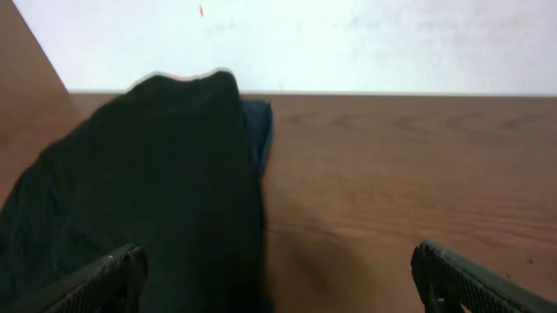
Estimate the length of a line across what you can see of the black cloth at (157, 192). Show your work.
Physical size ≈ 29.2 cm
Edges: (12, 192), (259, 192)
Size in pixels = 259 − 12 = 247 px
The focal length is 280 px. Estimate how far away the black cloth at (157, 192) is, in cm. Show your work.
Depth = focal length × physical size ÷ size in pixels = 280 × 29.2 ÷ 247 = 33.1 cm
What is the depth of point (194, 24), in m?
0.527
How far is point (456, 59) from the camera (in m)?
0.537
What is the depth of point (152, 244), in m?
0.275
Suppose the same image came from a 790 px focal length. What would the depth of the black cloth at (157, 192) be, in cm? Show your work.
Depth = focal length × physical size ÷ size in pixels = 790 × 29.2 ÷ 247 = 93.4 cm
